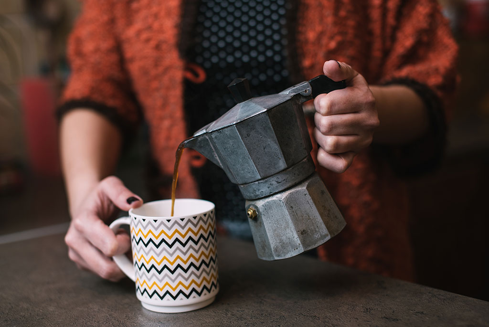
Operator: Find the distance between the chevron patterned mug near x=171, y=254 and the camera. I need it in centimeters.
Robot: 65.0
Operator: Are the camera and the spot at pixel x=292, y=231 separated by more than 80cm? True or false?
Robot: false
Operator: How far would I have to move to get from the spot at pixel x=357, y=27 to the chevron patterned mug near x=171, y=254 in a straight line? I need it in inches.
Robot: 15.4
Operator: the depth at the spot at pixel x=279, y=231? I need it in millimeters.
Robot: 637
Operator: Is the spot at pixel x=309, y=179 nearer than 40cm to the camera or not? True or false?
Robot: false
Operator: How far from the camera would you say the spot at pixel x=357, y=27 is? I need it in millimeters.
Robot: 872
